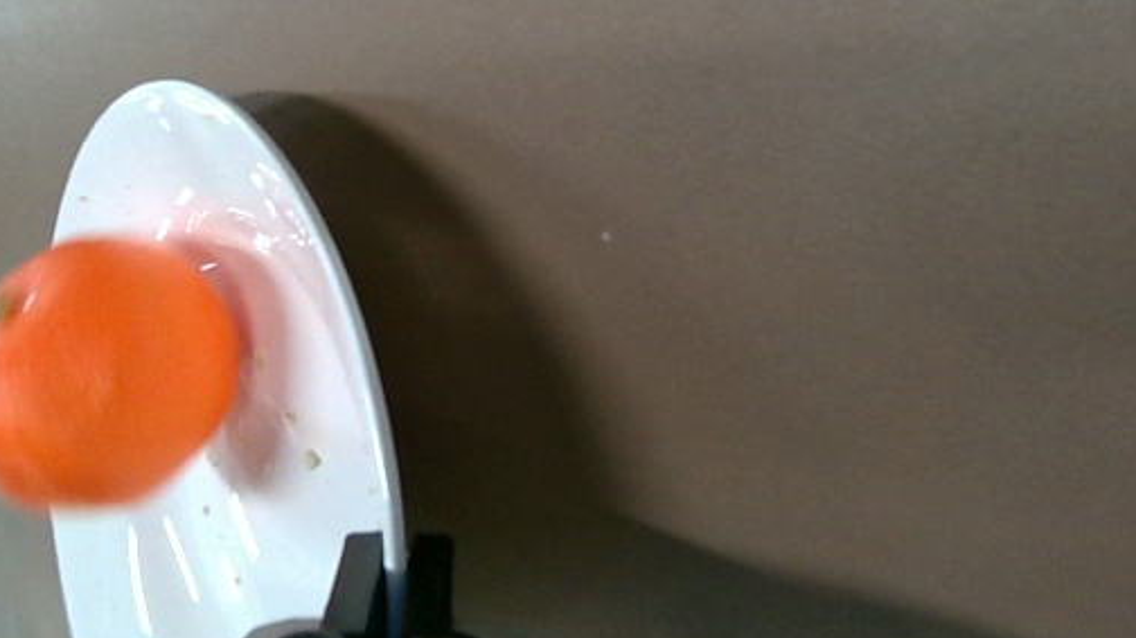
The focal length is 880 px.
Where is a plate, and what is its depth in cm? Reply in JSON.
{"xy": [345, 337], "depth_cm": 15.3}
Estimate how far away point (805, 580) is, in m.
0.14
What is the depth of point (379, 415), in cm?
14.9
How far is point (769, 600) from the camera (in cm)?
14.9
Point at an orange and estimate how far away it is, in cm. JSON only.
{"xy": [91, 373], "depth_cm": 19.9}
